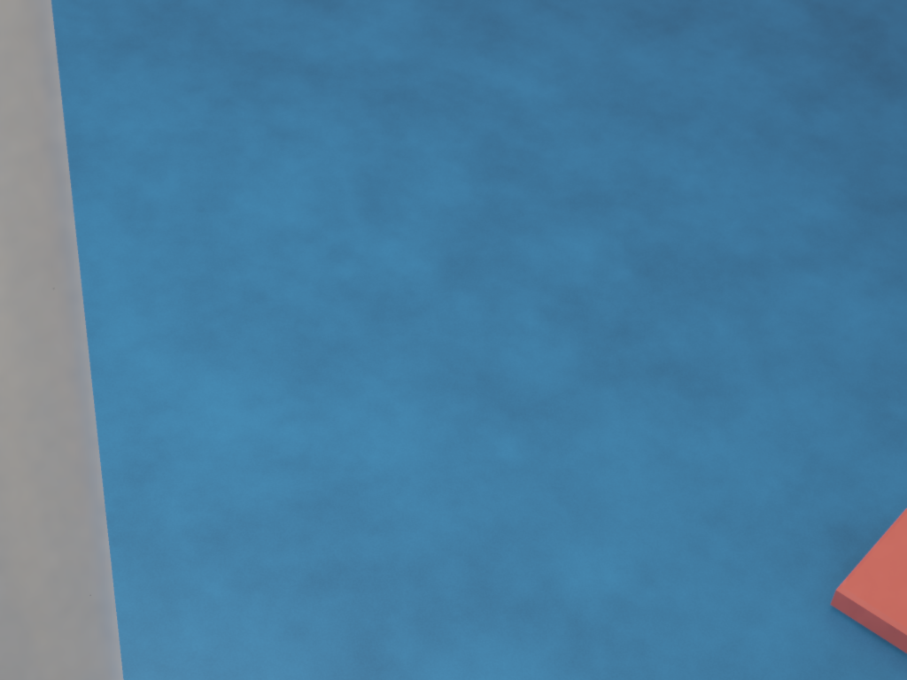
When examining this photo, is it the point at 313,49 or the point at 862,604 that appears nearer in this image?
the point at 862,604

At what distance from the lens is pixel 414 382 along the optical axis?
1.049m

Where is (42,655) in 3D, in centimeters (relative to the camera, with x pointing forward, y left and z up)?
(54.9, 11.1, -8.5)

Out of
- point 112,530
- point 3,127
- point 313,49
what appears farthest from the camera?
point 313,49

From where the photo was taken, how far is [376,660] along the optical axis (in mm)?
922

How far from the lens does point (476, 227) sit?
3.744ft

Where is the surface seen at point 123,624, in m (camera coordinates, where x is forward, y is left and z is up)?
(0.919, 0.149, -0.128)

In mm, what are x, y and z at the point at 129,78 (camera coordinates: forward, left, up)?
(1200, 190, 154)

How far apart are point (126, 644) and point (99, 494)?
0.382 meters

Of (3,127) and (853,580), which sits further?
(853,580)

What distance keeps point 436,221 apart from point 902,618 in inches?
13.71

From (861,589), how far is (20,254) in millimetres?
601

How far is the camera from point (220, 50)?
1.229 m

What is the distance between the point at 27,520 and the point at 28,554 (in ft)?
0.042

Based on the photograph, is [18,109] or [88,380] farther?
[88,380]

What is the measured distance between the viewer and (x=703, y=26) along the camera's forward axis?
4.285ft

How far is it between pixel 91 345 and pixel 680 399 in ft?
1.001

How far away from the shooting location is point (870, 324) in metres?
1.122

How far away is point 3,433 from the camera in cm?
48.7

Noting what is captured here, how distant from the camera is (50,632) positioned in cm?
54.5

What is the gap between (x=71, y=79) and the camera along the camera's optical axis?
1.193 m

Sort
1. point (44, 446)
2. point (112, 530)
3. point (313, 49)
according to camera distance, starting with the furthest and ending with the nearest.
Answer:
point (313, 49)
point (112, 530)
point (44, 446)

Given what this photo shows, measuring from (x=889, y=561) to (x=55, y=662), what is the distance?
0.531 meters
